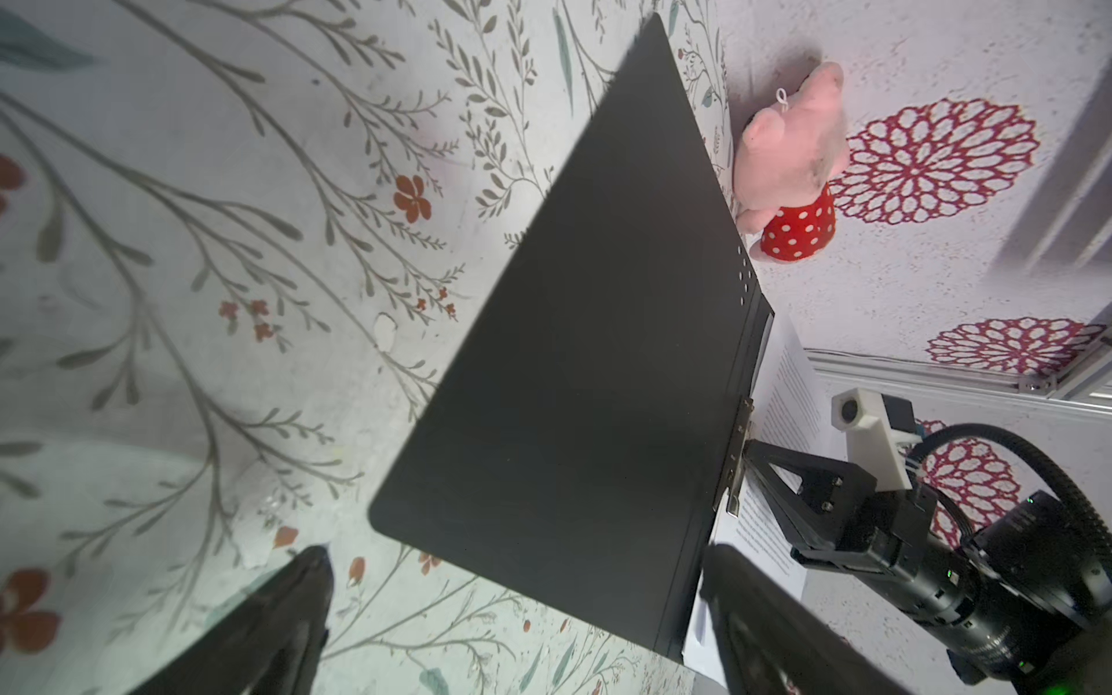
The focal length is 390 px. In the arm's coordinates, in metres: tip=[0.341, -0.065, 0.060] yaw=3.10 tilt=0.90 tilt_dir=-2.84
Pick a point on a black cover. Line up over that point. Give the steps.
Black cover: at (553, 479)
Spot straight below the gripper: (382, 480)
Offset right in the picture ≈ 0.098 m
Offset up in the picture ≈ -0.041 m
Picture right, in the arm's axes = (cos(yaw), sin(yaw)) = (cos(3.10), sin(3.10)) = (-0.999, 0.042)
Picture up, in the arm's axes = (-sin(yaw), cos(yaw)) = (-0.042, -0.999)
Move = offset right × picture right + offset up × picture up = 0.098 × (-0.999, 0.042) + (-0.041) × (-0.042, -0.999) = (-0.096, 0.045) m
Goal = tip + move = (0.341, -0.065) + (-0.096, 0.045) = (0.245, -0.020) m
Distance to move = √((-0.096)² + 0.045²) = 0.106 m
Already lined up (within 0.02 m)? 0.106 ≥ 0.02, so no
